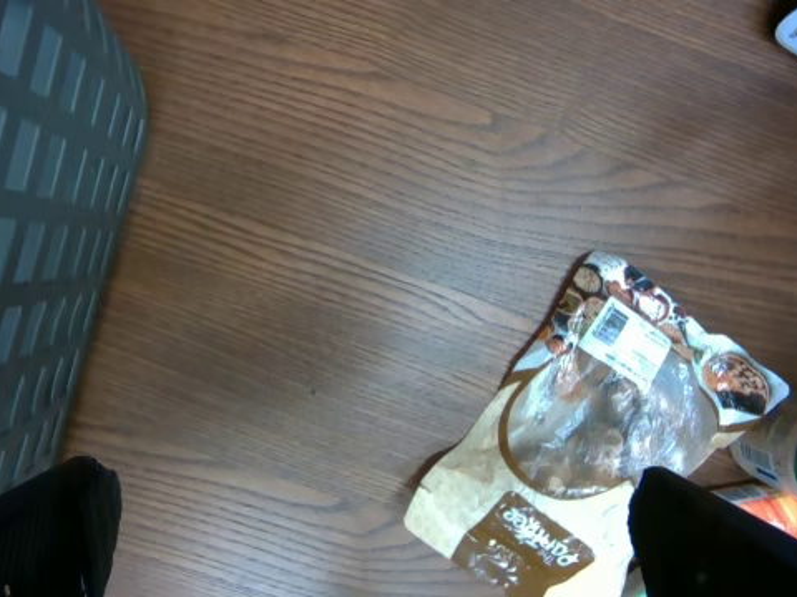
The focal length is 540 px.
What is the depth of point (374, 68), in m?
0.361
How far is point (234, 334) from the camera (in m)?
0.366
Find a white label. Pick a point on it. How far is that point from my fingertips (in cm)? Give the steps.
Where the fingertips would meet: pixel (365, 490), depth ≈ 9.5 cm
White label: pixel (625, 342), depth ≈ 34.6 cm
Ahead = object depth − fingertip depth = 34.6 − 9.5 = 25.1 cm
Right of the fingertips ≈ 16.4 cm
Down from the fingertips ≈ -0.7 cm
Distance = √(ahead² + right² + down²) = √(25.1² + 16.4² + (-0.7)²) = 30.0 cm
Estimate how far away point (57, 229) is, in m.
0.255
